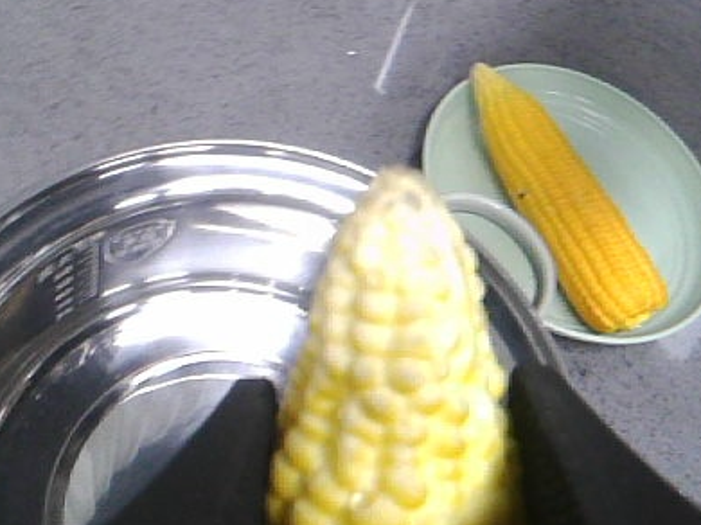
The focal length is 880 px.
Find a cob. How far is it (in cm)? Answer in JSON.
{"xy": [613, 283], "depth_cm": 47.8}
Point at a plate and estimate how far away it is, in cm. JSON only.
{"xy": [653, 175], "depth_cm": 56.5}
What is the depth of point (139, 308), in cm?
35.6
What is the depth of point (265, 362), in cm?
39.2
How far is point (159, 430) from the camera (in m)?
0.371
